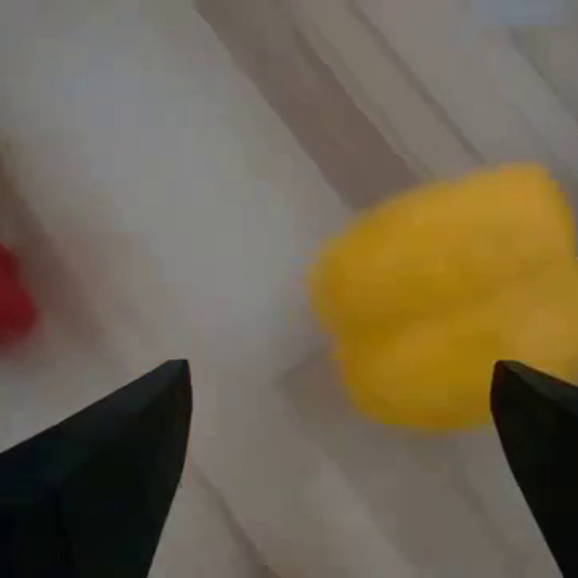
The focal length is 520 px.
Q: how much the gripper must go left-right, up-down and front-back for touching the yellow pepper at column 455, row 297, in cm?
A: 3 cm right, 0 cm up, 4 cm forward.
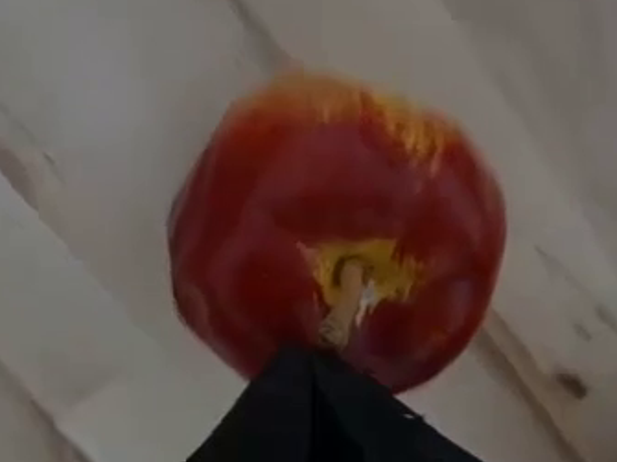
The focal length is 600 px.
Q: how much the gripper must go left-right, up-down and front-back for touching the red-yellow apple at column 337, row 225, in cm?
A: 1 cm right, 2 cm up, 1 cm forward.
